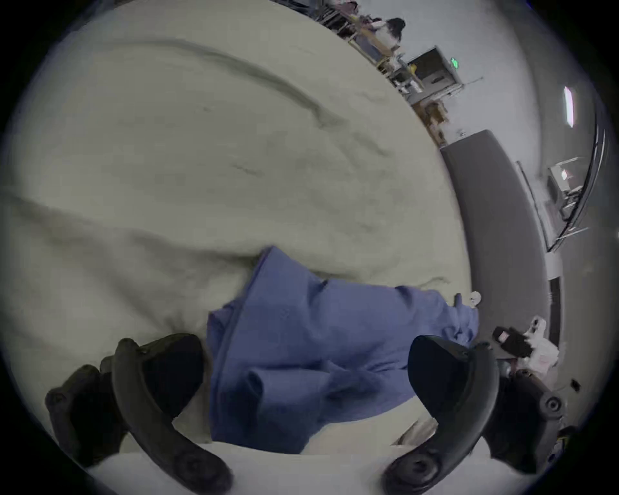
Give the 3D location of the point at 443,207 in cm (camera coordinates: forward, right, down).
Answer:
(49.4, 44.3, -13.6)

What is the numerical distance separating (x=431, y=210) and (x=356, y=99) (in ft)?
0.964

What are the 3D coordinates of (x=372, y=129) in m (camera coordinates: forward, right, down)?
(0.253, 0.106, -0.199)

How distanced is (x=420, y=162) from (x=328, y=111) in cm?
39.8

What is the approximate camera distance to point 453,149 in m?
0.947

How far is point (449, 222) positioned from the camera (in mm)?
517

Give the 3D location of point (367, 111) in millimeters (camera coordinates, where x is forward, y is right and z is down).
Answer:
(270, 108, -257)

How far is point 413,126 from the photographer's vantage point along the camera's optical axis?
64.7cm

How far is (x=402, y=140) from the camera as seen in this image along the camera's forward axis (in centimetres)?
37.0

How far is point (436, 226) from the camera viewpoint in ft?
1.212

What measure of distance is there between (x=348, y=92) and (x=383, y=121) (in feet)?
0.351

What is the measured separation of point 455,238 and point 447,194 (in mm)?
250

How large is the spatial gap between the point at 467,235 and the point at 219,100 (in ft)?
3.990

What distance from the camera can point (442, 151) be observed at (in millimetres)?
1023

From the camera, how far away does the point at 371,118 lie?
0.273 m

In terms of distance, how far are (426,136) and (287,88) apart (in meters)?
1.215

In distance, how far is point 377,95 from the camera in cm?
39.6

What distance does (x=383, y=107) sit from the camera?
37.7 cm
